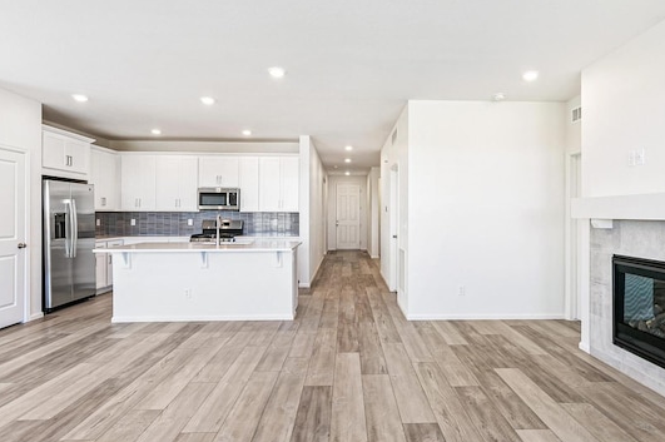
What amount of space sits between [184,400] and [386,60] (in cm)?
309

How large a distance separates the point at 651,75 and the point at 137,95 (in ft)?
16.4

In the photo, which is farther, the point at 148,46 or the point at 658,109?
the point at 148,46

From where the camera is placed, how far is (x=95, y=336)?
4.18 m

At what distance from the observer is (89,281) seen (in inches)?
227

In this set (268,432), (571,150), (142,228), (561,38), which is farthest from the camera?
(142,228)

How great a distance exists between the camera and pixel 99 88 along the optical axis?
430cm

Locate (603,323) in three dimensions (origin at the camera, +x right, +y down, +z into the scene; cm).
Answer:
(236, 89, 318)

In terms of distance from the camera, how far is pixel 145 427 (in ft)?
7.76

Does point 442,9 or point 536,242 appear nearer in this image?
point 442,9

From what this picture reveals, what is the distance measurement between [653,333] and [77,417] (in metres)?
3.99

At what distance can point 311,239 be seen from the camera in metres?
6.83

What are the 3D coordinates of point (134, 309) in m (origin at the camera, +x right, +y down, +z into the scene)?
(-2.35, 1.06, 4.78)

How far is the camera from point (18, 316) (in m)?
4.65

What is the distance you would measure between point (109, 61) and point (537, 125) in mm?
4592

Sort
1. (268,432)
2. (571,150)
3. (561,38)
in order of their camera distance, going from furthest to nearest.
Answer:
(571,150) > (561,38) > (268,432)

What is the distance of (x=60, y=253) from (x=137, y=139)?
2.88 m

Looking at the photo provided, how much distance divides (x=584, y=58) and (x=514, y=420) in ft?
9.81

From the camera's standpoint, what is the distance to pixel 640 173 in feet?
9.07

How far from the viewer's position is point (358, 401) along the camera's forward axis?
2598mm

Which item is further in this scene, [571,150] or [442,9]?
[571,150]

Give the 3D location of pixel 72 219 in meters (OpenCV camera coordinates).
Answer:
(-3.46, -0.03, 5.35)

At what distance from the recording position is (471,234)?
451cm
